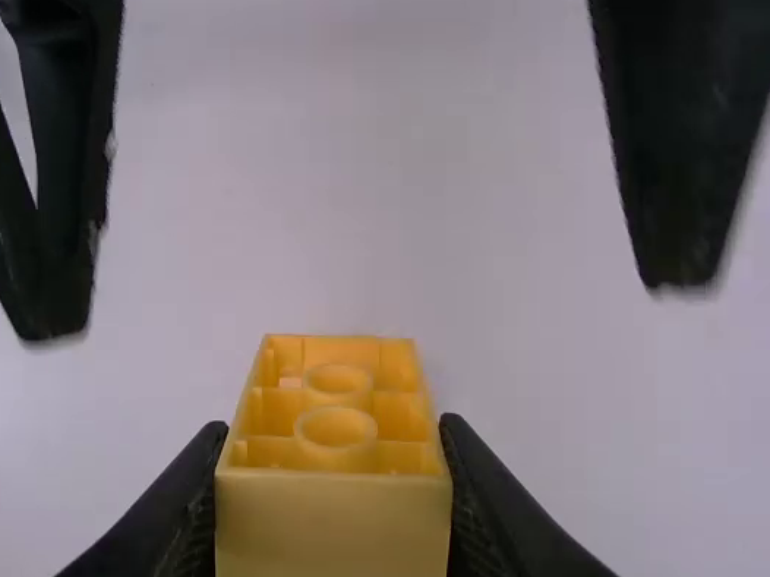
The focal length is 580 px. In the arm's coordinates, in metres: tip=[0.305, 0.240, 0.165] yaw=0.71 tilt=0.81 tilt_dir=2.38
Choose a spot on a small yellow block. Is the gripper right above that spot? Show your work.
Small yellow block: pixel (334, 525)
Spot straight below the gripper: (335, 450)
Offset right in the image ≈ 0.001 m
Offset up in the image ≈ -0.009 m
Image right, in the arm's axes = (cos(yaw), sin(yaw)) = (cos(0.71), sin(0.71)) = (0.758, 0.652)
Image up, in the arm's axes = (-sin(yaw), cos(yaw)) = (-0.652, 0.758)
Move = offset right · image right + offset up · image up = 0.001 · (0.758, 0.652) + (-0.009) · (-0.652, 0.758) = (0.007, -0.006) m
New position = tip + move = (0.305, 0.240) + (0.007, -0.006) = (0.312, 0.234) m
Length of the move = √(0.007² + (-0.006)²) = 0.009 m
Lined up (within 0.02 m)? 0.009 < 0.02, so yes
